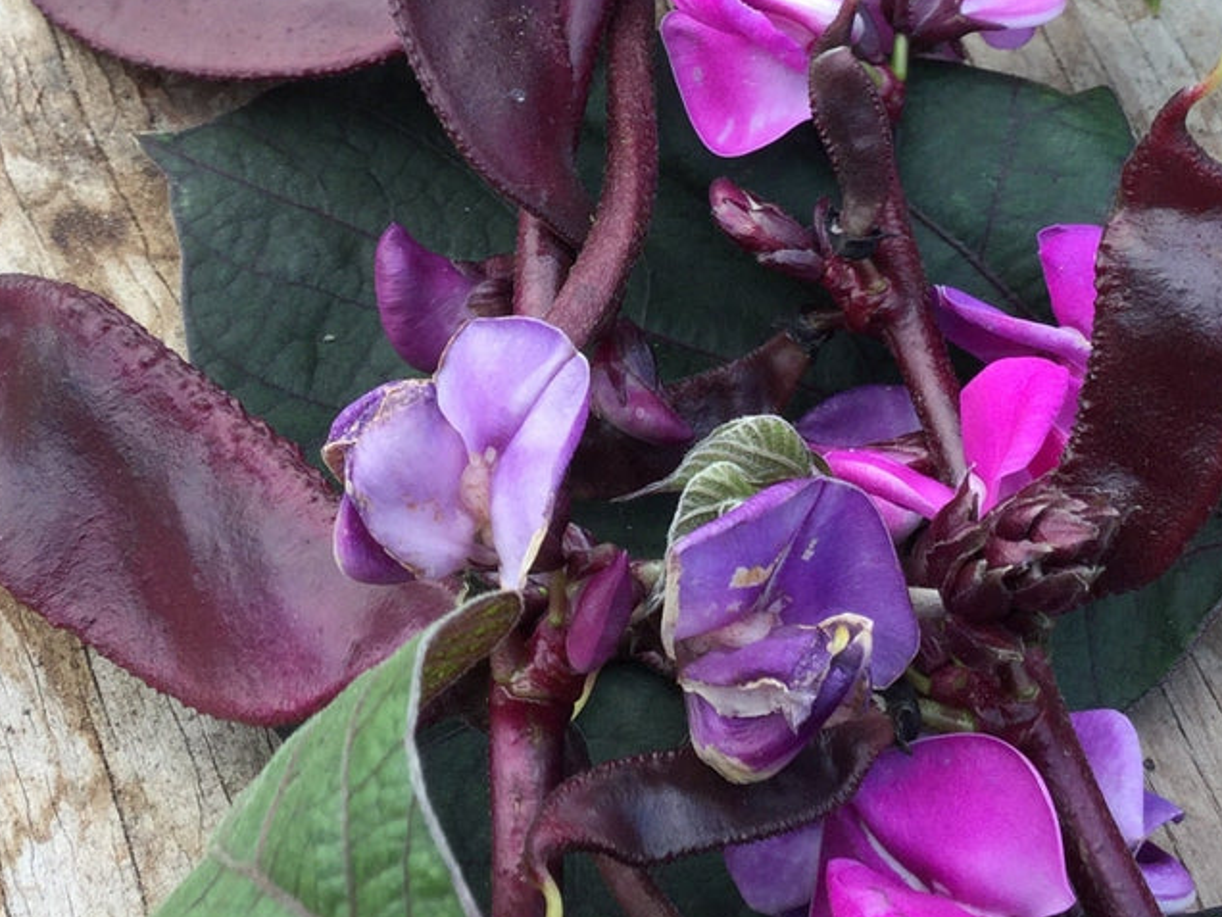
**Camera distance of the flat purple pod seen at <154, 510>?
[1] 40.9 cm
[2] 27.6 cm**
[2]

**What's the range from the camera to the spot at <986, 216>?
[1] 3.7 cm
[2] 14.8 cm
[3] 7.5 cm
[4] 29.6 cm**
[4]

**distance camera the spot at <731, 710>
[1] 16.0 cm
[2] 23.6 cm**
[2]

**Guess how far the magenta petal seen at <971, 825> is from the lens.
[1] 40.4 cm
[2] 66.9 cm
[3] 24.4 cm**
[3]

